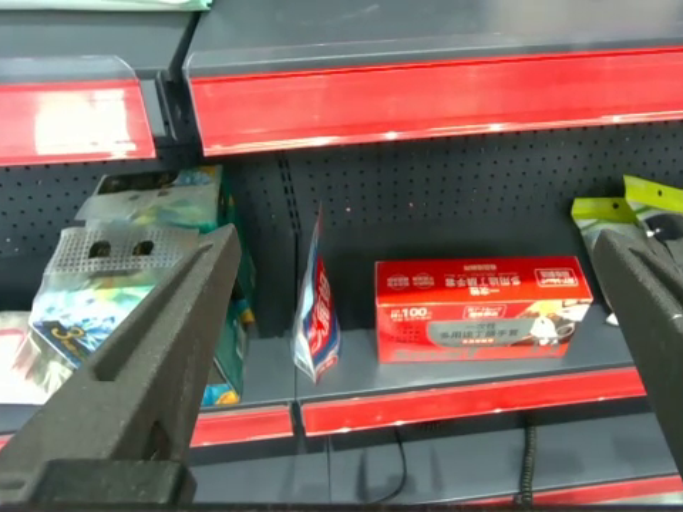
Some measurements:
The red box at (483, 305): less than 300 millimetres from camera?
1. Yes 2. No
2
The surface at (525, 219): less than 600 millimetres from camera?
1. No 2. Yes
1
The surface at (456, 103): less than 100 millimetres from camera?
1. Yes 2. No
2
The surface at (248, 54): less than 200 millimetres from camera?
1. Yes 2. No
2
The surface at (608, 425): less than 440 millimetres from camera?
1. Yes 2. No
2
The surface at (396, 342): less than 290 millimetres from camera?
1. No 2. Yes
1
